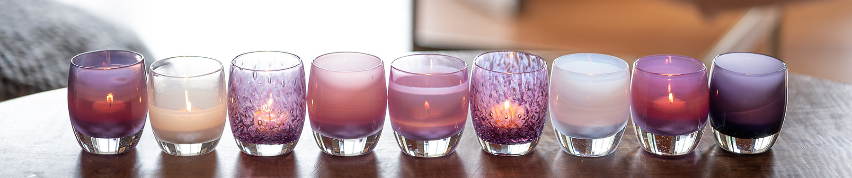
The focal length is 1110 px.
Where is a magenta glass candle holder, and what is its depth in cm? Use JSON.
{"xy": [509, 101], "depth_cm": 98.6}
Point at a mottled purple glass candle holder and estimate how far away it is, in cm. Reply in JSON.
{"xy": [267, 101], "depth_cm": 98.2}
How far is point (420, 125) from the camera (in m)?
0.990
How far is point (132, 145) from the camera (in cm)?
103.0
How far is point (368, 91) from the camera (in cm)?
98.5
